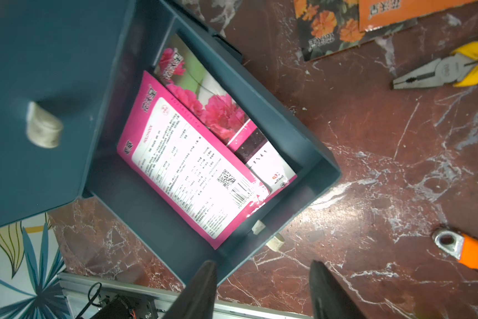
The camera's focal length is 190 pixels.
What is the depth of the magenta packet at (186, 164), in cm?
20.6
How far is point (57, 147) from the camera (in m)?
0.134
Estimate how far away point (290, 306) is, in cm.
30.5
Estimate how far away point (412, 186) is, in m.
0.215
